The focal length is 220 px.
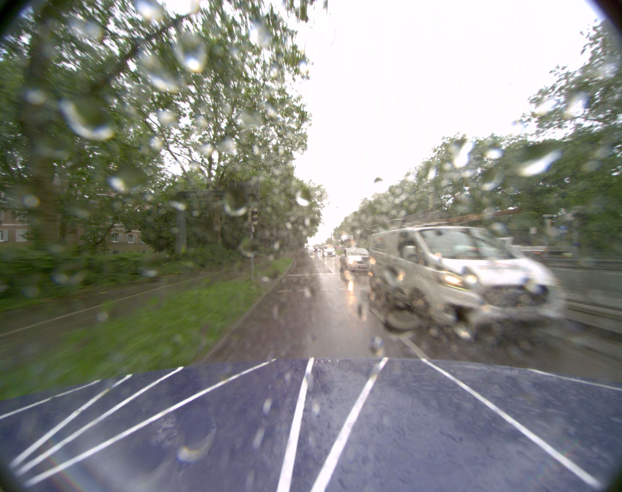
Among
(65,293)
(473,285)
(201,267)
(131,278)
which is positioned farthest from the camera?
(201,267)

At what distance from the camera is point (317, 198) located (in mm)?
38861

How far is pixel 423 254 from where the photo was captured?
4.08 meters

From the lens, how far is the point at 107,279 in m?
7.34

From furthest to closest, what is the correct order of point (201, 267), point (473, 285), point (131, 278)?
point (201, 267)
point (131, 278)
point (473, 285)

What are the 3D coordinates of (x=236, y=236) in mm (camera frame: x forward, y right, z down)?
(23726, -8192, -1353)

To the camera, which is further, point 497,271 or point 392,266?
point 392,266

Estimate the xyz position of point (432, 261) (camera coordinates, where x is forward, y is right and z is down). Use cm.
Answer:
(382, 209, 24)

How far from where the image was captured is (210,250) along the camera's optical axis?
1550 centimetres

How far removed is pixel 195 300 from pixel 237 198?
872 centimetres

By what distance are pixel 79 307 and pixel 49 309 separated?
0.56 metres

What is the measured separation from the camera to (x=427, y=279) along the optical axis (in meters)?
3.79

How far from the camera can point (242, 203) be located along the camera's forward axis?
13099mm

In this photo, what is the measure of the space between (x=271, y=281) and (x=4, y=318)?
740cm

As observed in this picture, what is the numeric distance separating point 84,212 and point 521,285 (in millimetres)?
30786

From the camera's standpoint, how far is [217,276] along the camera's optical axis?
459 inches

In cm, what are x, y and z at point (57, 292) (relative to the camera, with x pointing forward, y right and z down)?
(591, -688, 118)

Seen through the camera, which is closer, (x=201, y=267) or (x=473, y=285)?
(x=473, y=285)

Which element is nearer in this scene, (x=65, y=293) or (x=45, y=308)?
(x=45, y=308)

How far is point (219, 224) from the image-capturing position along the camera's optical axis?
699 inches

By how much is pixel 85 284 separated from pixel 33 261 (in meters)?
1.38

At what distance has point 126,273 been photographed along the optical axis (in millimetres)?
8658

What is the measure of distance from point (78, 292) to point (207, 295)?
4104mm
